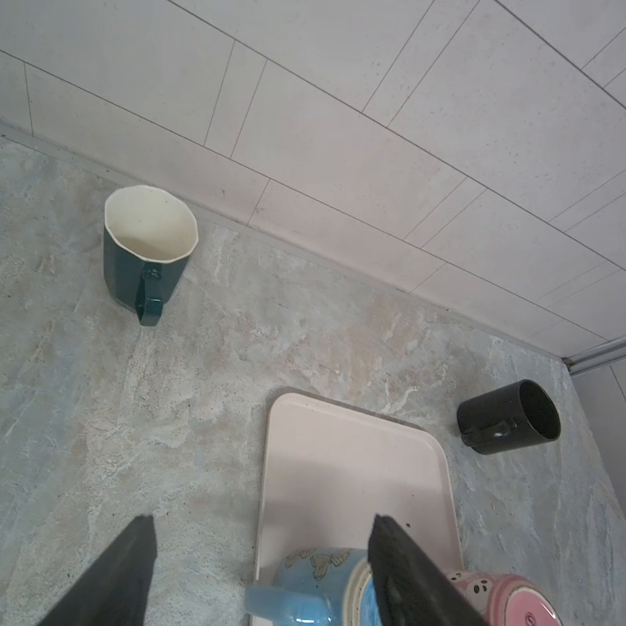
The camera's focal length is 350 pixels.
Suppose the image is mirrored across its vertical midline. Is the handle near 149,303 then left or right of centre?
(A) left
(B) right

B

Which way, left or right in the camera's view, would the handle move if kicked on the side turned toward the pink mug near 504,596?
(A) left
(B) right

A

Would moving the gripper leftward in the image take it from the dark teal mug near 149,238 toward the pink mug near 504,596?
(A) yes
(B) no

B

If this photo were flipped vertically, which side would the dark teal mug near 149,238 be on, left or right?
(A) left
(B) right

A

